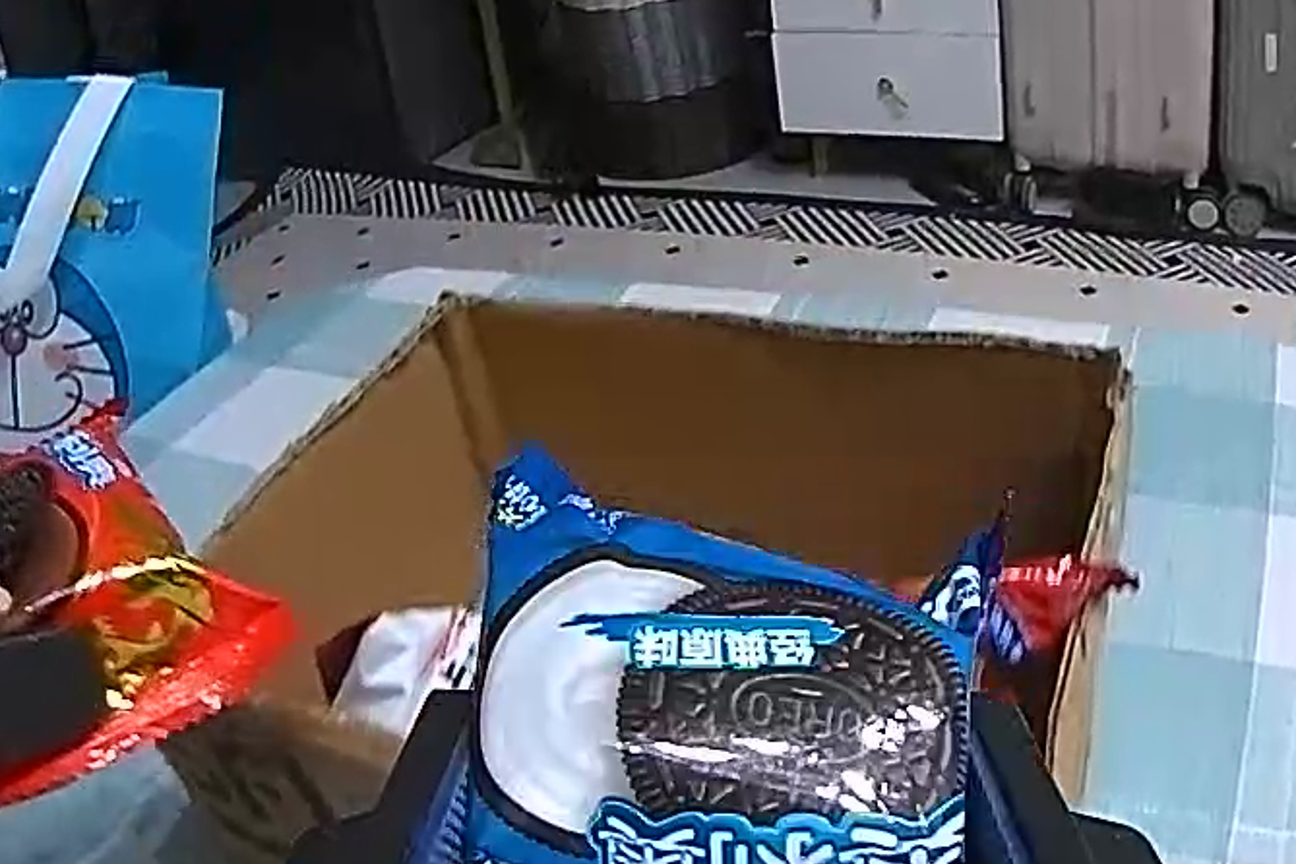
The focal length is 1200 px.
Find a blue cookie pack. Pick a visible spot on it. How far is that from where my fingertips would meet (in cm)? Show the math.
Where the fingertips would meet: pixel (730, 763), depth ~ 12.9 cm
Blue cookie pack: pixel (721, 748), depth ~ 10.5 cm
Ahead = object depth - fingertip depth = 10.5 - 12.9 = -2.4 cm
Right of the fingertips ~ -0.1 cm
Down from the fingertips ~ -0.8 cm
Distance = sqrt(ahead**2 + right**2 + down**2) = sqrt((-2.4)**2 + (-0.1)**2 + (-0.8)**2) = 2.5 cm
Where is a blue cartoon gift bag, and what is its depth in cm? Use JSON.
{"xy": [55, 241], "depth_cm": 63.5}
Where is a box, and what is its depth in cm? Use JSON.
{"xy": [851, 450], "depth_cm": 35.5}
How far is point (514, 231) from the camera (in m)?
2.31
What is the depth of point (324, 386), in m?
0.61
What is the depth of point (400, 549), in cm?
37.1
